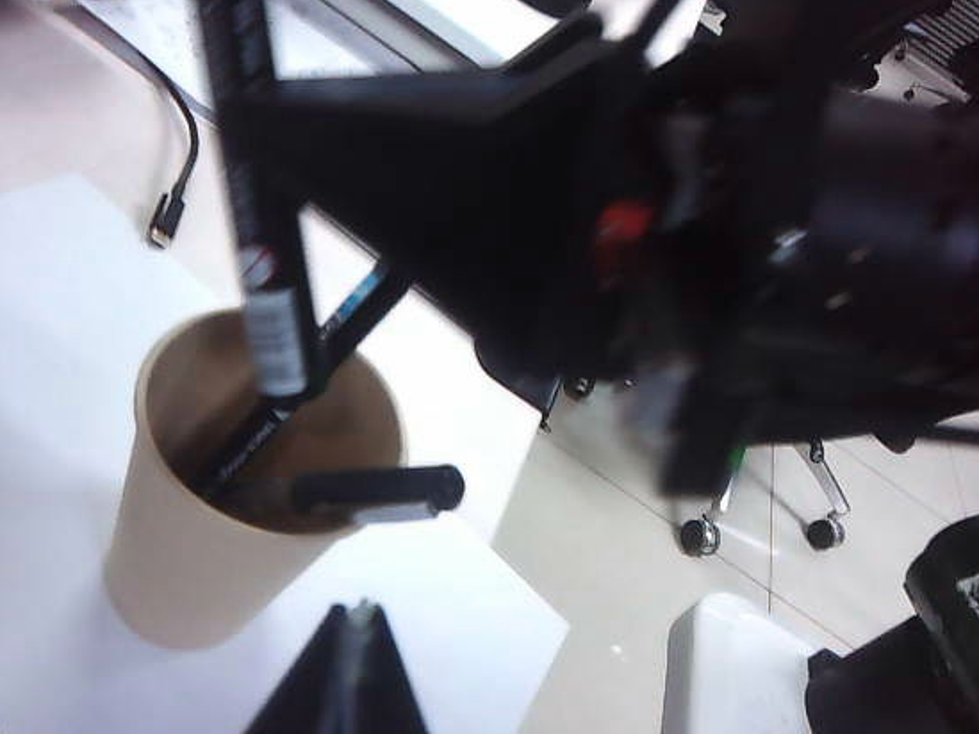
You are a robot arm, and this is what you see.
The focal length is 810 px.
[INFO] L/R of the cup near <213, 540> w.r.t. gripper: Left
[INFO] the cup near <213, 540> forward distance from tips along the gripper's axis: 8 cm
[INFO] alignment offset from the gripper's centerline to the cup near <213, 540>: 5 cm left, 6 cm down
